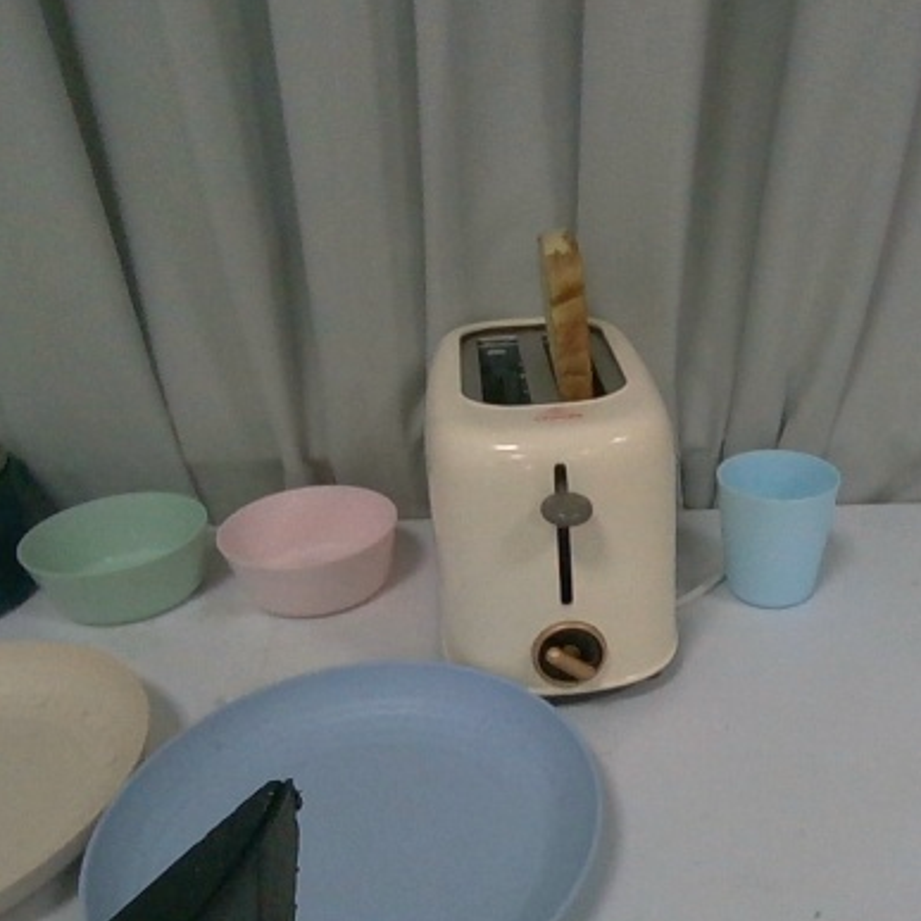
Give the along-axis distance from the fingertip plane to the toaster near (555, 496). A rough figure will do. 34 centimeters ahead.
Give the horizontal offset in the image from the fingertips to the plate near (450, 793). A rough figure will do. Looks like 7 centimeters to the left.
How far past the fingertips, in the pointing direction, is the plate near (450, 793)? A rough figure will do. About 28 centimeters.
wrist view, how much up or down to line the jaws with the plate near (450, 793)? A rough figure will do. The plate near (450, 793) is 26 centimeters down.
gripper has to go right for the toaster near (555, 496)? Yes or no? no
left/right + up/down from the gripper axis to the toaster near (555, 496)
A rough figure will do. Go 2 centimeters to the left and 13 centimeters down.
